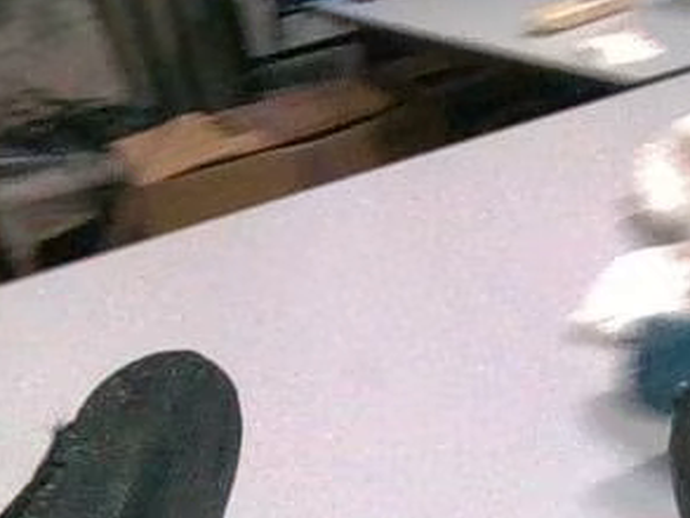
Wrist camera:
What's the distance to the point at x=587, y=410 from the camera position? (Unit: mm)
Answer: 394 mm
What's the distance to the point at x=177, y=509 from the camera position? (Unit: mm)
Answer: 77 mm
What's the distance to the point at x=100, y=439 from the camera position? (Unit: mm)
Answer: 80 mm
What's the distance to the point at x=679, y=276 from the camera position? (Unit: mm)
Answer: 447 mm
